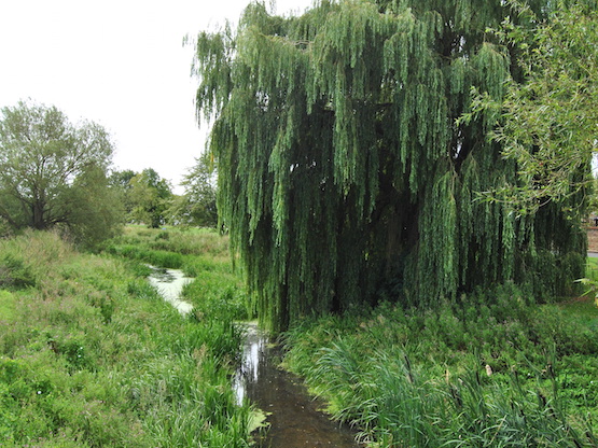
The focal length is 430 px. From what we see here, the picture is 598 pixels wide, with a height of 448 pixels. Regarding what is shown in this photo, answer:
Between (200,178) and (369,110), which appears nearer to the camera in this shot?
(369,110)

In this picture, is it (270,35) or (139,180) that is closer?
(270,35)

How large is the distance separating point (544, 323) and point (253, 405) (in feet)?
13.3

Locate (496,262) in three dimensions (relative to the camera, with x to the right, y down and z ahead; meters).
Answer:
(3.13, 0.61, 6.63)

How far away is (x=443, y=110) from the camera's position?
6.30 m

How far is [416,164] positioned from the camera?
658cm

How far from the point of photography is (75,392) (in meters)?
4.80

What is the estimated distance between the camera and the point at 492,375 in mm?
4673

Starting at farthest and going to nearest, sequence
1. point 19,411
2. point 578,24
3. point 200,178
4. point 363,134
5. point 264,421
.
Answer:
point 200,178, point 363,134, point 264,421, point 19,411, point 578,24

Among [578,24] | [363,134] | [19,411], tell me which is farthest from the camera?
[363,134]

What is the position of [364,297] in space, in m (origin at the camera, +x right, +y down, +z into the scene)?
(1.25, 1.39, 8.07)

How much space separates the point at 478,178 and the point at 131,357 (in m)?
5.76

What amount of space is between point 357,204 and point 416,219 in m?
1.26

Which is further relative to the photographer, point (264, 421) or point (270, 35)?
point (270, 35)

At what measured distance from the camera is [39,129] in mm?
19065

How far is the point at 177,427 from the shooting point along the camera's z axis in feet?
15.2

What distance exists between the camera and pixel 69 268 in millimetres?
12378

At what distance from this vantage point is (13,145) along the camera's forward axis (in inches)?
719

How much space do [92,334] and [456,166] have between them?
6.40 metres

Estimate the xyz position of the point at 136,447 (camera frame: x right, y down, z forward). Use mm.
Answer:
(-1494, 2064, 4111)

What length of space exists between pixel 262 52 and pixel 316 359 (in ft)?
16.4

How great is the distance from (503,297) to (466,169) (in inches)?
78.6

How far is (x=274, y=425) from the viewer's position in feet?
18.0
